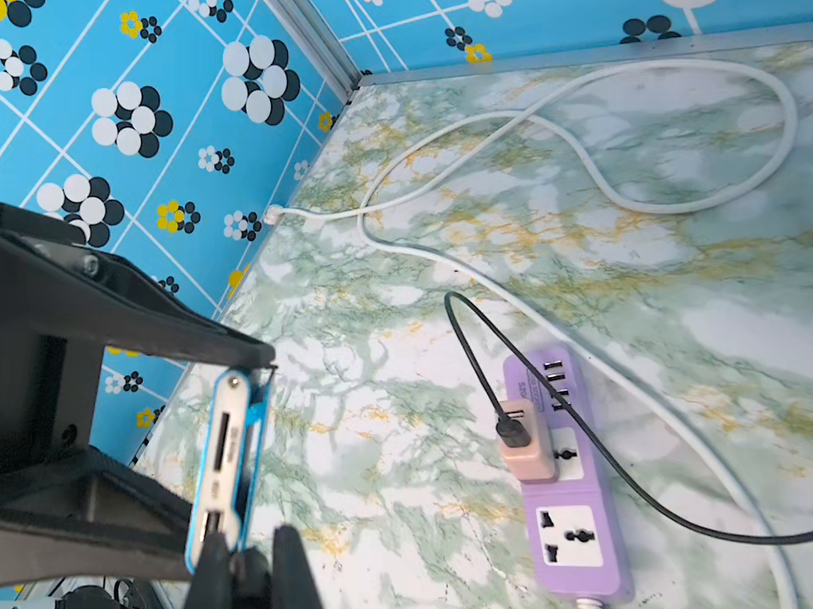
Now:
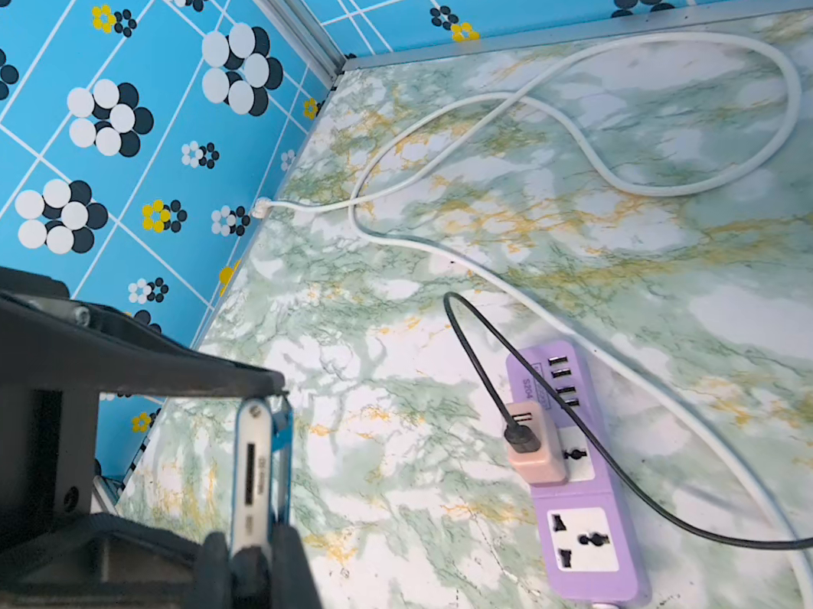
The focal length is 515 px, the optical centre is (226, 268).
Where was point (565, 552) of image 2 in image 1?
[552, 548]
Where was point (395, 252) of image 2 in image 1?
[401, 260]
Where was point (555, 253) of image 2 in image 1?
[556, 265]
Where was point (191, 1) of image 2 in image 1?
[214, 12]
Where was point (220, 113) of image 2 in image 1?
[238, 121]
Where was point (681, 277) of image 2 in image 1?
[676, 291]
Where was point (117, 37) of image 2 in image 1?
[143, 42]
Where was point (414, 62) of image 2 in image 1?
[428, 80]
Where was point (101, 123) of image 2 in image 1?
[123, 123]
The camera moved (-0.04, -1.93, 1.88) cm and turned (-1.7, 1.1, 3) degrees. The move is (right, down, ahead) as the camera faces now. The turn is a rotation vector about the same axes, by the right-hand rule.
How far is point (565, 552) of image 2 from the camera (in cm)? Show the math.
Same point in image 1: (552, 548)
Lens distortion: small, but non-square pixels can throw off triangulation
Depth: about 33.2 cm
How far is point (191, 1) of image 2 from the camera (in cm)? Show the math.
Same point in image 1: (214, 12)
Lens distortion: small, but non-square pixels can throw off triangulation
Depth: about 72.8 cm
